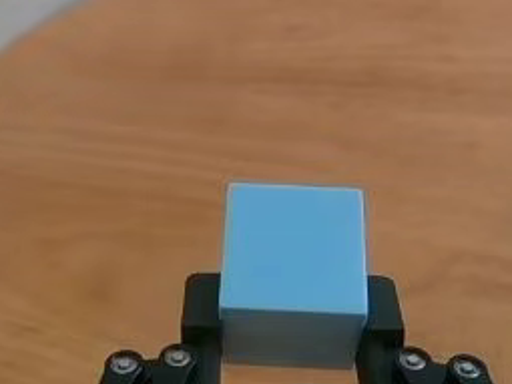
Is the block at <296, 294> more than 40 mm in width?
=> No.
